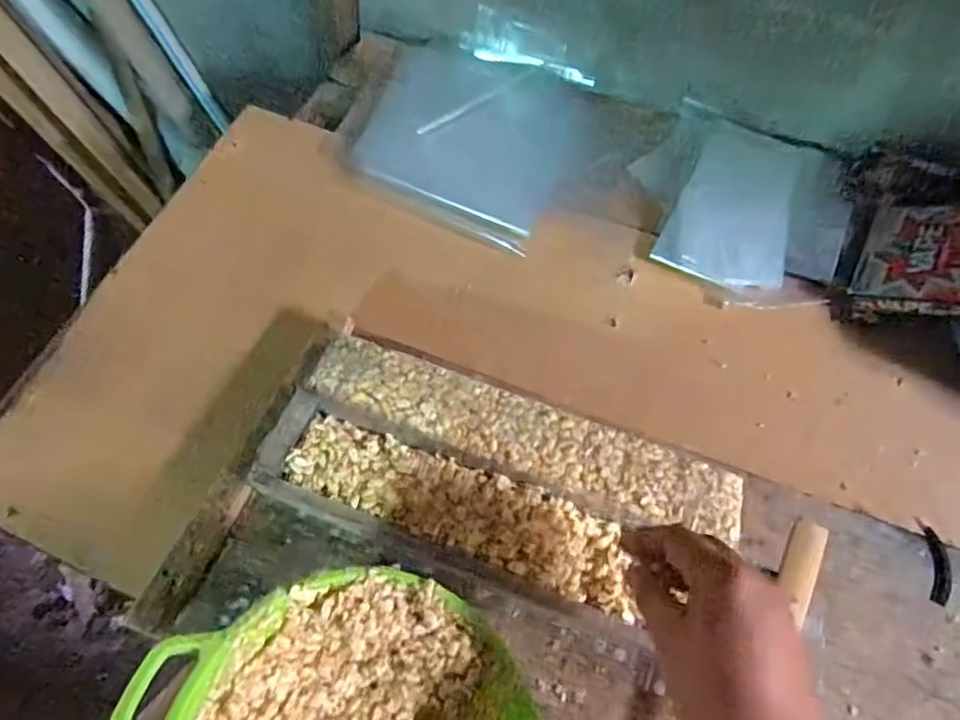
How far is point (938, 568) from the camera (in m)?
0.488
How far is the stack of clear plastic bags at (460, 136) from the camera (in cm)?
72.5
